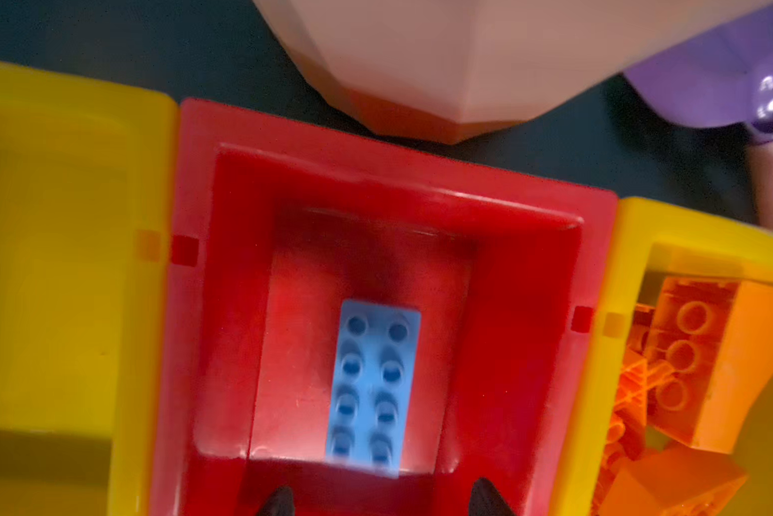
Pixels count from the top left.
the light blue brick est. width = 3.1cm.
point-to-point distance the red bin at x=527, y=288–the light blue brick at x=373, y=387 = 6.7cm.
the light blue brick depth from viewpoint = 13.3cm.
